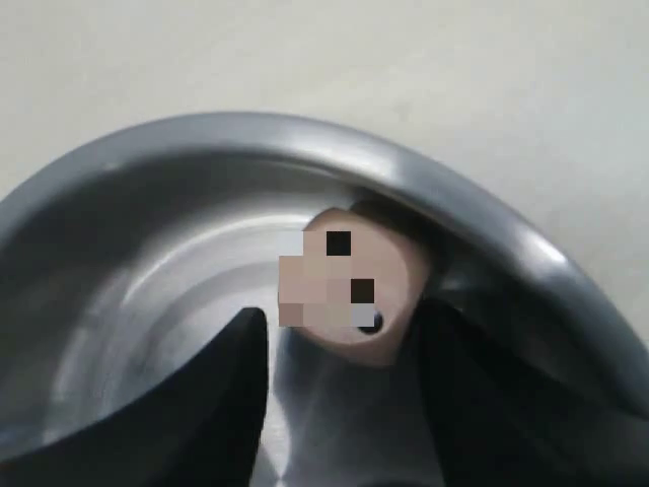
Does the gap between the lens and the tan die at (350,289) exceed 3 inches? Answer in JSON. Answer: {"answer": true}
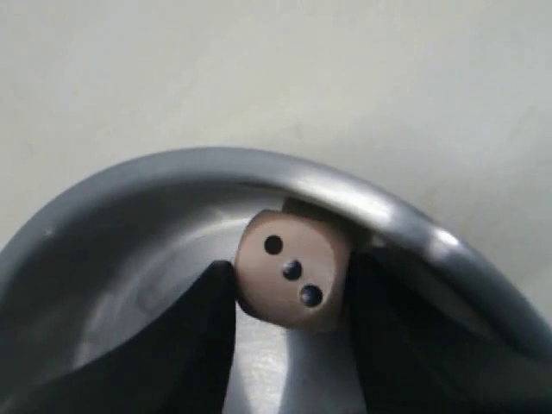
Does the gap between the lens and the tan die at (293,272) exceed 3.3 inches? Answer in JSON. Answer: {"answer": true}
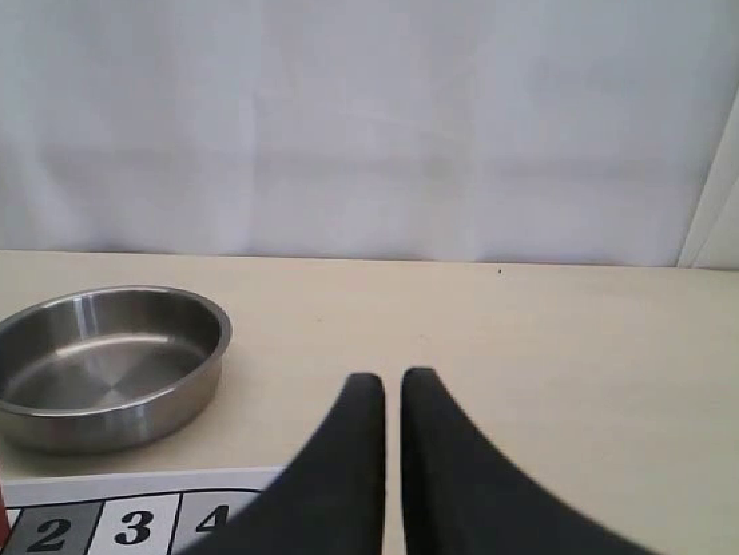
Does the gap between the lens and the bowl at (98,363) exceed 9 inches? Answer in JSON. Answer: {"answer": true}
